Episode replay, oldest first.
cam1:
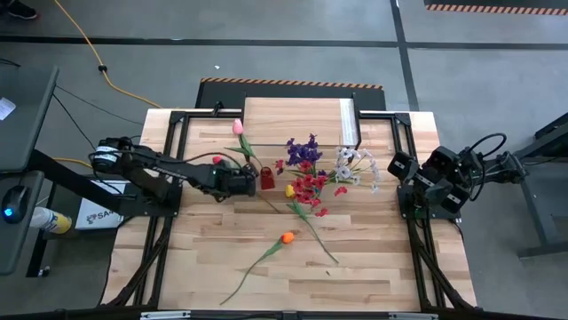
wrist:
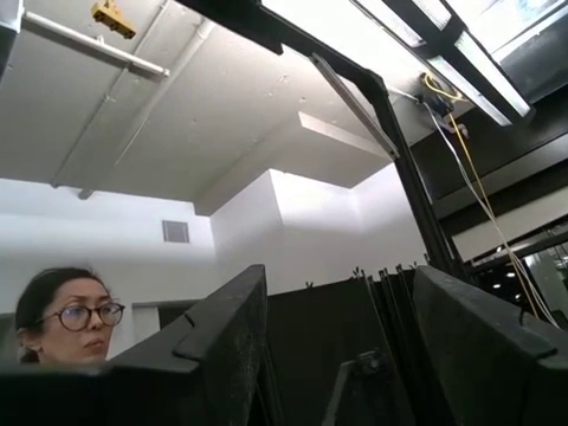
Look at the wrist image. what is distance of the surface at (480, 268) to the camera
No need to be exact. approximately 11 feet
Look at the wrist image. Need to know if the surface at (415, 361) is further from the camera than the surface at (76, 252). nope
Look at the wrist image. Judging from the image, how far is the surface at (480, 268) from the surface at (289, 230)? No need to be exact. approximately 6 feet
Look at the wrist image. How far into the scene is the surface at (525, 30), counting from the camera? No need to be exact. approximately 8 feet
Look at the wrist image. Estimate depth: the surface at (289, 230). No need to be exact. approximately 11 feet
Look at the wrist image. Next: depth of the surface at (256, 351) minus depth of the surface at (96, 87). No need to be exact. approximately -8 feet
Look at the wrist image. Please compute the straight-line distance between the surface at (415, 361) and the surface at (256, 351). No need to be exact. approximately 8 feet
